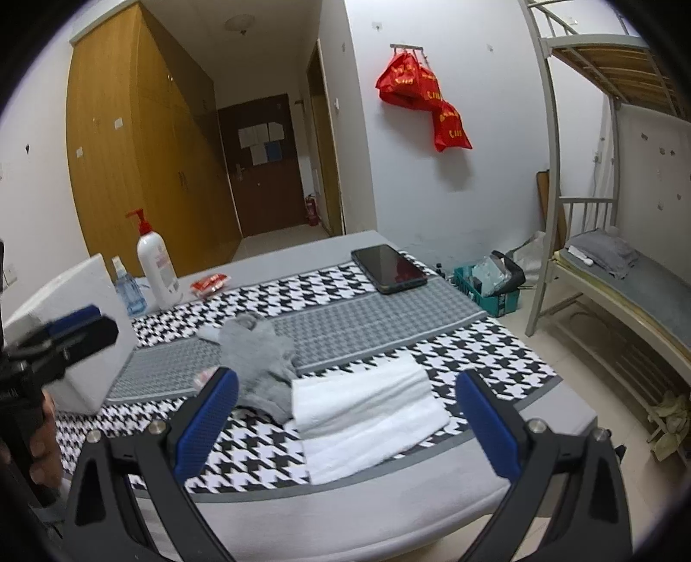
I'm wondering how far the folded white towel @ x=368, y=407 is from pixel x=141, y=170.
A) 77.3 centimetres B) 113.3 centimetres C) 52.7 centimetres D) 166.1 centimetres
D
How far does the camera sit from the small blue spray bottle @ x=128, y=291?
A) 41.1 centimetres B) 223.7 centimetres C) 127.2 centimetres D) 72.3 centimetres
A
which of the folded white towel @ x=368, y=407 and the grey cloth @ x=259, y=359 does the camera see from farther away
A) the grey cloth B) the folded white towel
A
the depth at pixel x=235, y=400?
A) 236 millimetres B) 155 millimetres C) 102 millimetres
C
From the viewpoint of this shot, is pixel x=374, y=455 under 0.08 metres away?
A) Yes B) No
B
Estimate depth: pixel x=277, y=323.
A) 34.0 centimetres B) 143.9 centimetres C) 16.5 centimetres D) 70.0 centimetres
A
